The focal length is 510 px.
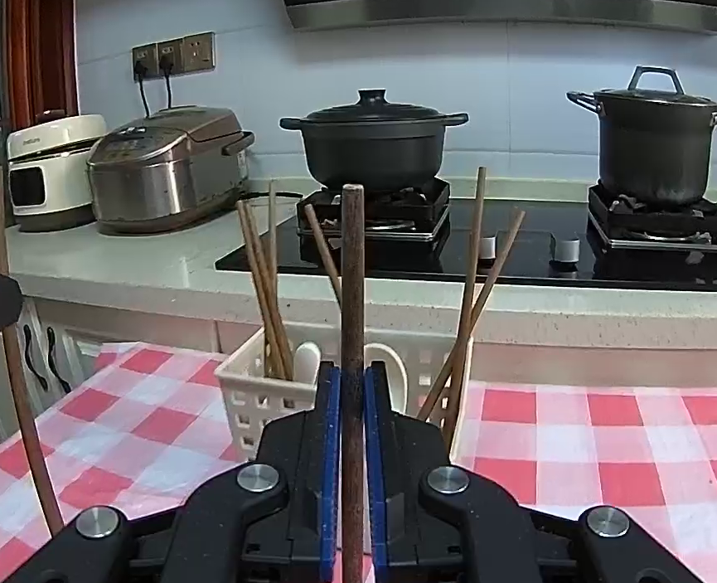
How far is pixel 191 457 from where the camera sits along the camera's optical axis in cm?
45.0

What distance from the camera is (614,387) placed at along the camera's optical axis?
1.685 feet

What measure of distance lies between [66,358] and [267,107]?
0.711 m

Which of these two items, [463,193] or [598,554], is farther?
[463,193]

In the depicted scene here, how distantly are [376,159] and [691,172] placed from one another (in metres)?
0.476

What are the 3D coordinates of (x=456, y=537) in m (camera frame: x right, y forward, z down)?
(0.016, 0.076, 0.040)

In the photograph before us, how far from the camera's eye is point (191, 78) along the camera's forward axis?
1147 millimetres

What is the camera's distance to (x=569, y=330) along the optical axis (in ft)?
1.619

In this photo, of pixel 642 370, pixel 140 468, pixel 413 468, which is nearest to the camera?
pixel 413 468

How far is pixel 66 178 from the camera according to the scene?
94.7 centimetres

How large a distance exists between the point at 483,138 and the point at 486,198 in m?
0.130

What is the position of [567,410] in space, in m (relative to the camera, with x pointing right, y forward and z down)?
(0.216, 0.491, 0.125)

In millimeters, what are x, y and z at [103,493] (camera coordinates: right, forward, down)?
(-226, 394, 185)

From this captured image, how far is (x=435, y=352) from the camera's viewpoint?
1.138 feet

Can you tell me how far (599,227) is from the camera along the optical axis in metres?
0.728

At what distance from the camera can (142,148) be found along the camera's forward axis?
2.702 ft

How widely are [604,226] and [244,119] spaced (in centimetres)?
84.7

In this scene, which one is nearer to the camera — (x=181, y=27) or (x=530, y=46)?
(x=530, y=46)

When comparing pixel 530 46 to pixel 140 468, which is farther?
pixel 530 46

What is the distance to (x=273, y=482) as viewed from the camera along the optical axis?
81 mm

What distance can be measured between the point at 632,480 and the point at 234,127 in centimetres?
94.4

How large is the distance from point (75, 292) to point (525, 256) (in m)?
0.641

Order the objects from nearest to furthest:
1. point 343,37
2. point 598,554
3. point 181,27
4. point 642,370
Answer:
point 598,554 < point 642,370 < point 343,37 < point 181,27
